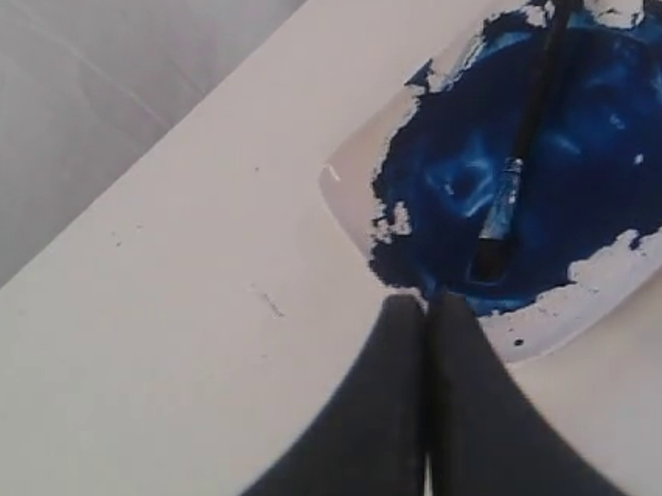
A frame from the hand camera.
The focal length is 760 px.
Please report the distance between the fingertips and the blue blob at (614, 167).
32.2 cm

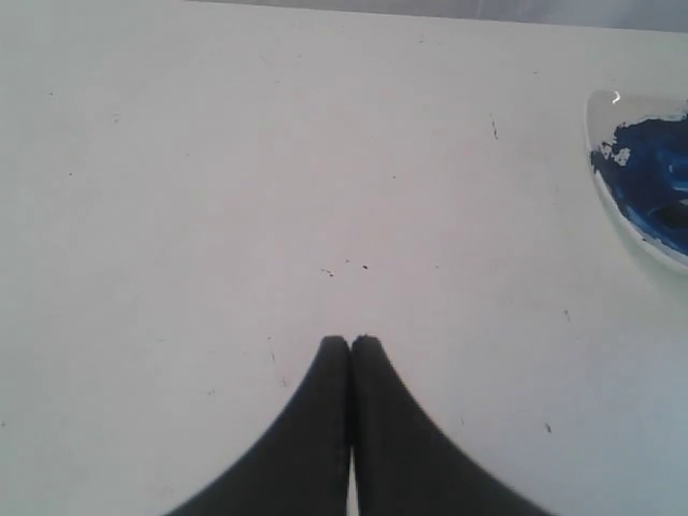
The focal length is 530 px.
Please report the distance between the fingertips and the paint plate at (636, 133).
40.7 cm

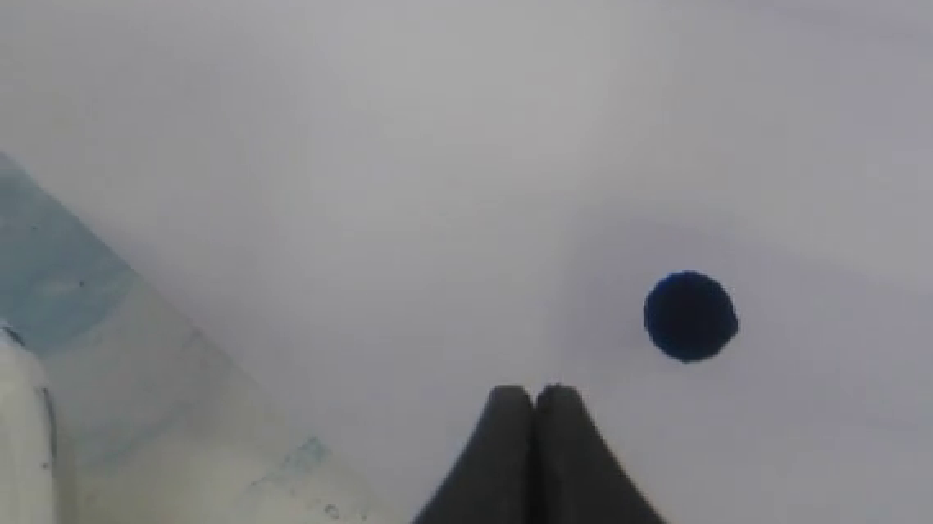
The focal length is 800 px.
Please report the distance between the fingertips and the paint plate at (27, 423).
7.8 cm

